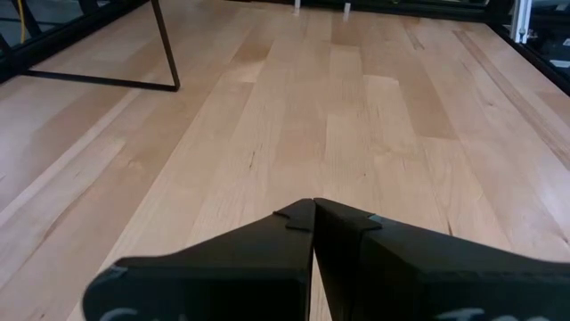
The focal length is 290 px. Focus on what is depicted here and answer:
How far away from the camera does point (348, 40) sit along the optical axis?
0.537 m

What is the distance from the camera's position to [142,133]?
0.298 metres

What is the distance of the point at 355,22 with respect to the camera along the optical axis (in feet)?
2.032

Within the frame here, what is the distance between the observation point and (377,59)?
476mm

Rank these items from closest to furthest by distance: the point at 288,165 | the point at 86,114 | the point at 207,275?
the point at 207,275 → the point at 288,165 → the point at 86,114

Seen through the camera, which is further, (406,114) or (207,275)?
(406,114)

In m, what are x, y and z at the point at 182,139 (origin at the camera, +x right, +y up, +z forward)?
(-0.108, 0.024, 0.294)

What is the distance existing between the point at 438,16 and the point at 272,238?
0.769 metres

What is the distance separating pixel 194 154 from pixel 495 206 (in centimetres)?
27.7

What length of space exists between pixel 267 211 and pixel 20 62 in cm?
40.6

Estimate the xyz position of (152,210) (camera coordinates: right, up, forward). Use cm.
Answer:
(-10.6, -3.7, 22.5)

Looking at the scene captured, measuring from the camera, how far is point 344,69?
44.2 cm

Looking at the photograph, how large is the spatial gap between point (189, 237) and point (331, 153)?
0.507 feet

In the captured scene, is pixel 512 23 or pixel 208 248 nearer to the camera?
pixel 208 248

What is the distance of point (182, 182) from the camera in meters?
0.250

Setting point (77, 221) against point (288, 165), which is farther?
point (288, 165)

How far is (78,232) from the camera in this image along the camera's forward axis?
208 millimetres

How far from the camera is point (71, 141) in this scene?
11.11 inches

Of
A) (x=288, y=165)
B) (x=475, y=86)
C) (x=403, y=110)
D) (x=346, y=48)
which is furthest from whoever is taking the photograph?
(x=346, y=48)

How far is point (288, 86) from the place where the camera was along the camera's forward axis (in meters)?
0.388

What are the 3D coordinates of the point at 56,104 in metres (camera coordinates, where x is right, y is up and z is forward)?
(-0.266, 0.067, 0.329)

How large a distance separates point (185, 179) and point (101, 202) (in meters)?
0.066

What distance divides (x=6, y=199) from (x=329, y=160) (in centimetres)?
27.1
